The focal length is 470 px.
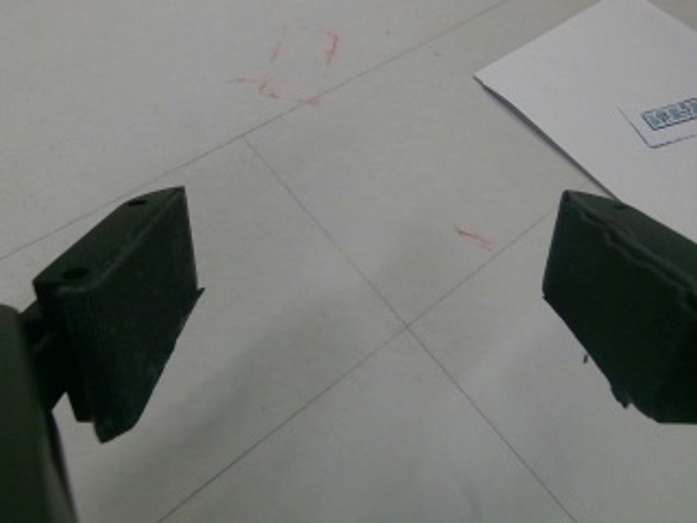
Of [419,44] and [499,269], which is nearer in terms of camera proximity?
[499,269]

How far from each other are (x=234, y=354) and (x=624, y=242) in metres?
0.10

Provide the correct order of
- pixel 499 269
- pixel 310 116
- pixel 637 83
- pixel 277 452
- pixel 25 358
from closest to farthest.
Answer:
pixel 25 358 < pixel 277 452 < pixel 499 269 < pixel 310 116 < pixel 637 83

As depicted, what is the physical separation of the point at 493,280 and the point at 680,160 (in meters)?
0.10

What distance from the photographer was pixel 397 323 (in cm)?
14.3

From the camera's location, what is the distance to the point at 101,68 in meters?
0.18

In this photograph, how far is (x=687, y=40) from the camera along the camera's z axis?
0.22 m

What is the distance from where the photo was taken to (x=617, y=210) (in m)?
0.09

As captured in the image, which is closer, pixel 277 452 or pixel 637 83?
pixel 277 452

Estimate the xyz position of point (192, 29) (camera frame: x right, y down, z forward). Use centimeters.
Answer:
(-6.5, -9.6, 19.3)

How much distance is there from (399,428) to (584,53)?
182mm

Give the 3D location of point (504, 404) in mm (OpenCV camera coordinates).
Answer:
(44, 41, 135)

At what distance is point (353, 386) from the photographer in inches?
5.23

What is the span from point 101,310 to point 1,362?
14 millimetres

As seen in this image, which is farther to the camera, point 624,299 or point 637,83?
point 637,83

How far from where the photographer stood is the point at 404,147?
176 mm

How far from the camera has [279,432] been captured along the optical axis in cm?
12.5

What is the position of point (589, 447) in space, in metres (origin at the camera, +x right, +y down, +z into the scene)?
(0.067, 0.052, 0.132)

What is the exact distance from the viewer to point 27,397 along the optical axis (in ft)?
0.18

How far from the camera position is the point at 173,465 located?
4.65 inches

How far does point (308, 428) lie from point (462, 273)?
0.07m

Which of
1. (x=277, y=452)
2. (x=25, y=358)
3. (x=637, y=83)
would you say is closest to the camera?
(x=25, y=358)

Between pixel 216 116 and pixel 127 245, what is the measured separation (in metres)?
0.11
